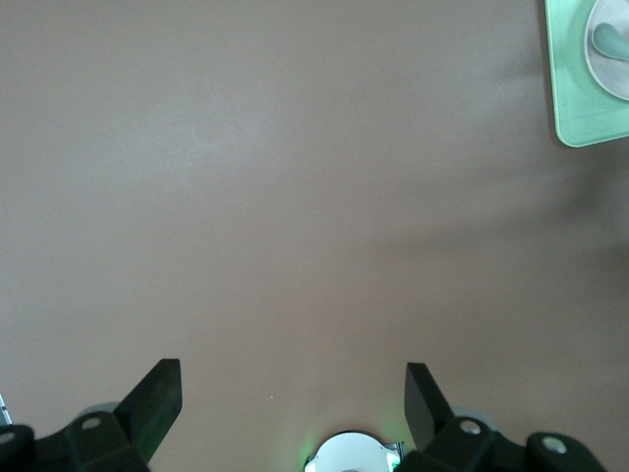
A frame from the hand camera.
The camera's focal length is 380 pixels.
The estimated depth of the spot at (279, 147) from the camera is 24.6 in.
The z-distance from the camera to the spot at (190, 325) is 27.3 in.
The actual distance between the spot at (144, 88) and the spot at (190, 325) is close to 16.2 in.
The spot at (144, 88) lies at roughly 24.0 in from the camera.
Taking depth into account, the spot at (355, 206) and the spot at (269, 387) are 14.8 in apart.
